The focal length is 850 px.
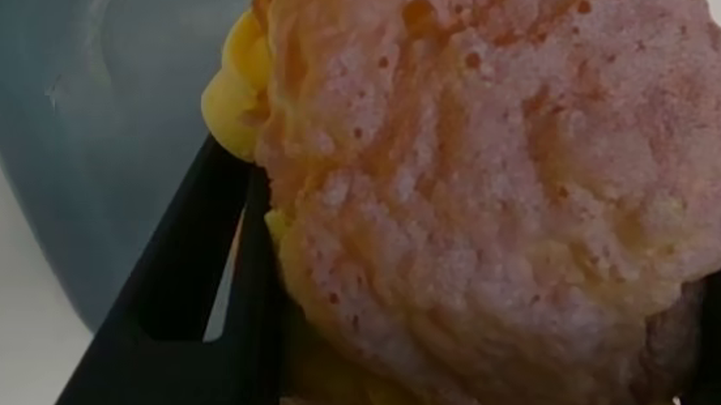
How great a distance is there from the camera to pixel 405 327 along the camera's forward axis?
0.090 meters

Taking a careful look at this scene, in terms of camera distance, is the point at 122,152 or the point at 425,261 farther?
the point at 122,152

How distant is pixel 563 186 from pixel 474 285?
1.4cm

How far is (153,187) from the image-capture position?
218mm

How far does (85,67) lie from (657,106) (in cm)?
16.0

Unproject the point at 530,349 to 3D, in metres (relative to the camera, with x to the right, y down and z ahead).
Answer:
(0.017, 0.015, 0.088)

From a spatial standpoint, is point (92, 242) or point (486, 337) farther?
point (92, 242)

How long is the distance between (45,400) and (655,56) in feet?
0.626

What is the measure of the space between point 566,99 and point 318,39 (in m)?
0.028

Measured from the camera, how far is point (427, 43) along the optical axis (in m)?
0.091

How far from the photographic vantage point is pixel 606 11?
0.090m

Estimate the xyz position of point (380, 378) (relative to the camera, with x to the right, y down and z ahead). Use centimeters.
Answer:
(0.2, 1.9, 9.7)

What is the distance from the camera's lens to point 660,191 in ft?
0.286

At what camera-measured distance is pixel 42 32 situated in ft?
0.676

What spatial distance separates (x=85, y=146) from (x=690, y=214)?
0.163 metres

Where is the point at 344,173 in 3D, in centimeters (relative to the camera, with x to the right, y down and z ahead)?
(-0.2, -0.3, 9.0)

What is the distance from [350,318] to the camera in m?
0.091

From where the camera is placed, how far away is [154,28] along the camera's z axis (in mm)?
213

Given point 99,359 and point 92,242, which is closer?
point 99,359

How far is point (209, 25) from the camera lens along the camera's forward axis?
0.701 ft
